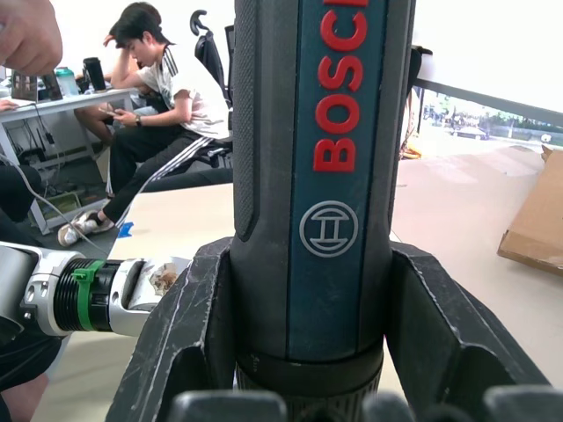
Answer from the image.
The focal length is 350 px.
Query: Between point column 91, row 401 and point column 343, row 105, which is further from where the shot was taken?
Result: point column 91, row 401
Query: Could you work out the distance between point column 91, row 401 and point column 347, row 65?
Result: 13.5 inches
Query: How far does point column 343, row 105 sit from point column 431, row 287?
Result: 1.5 inches
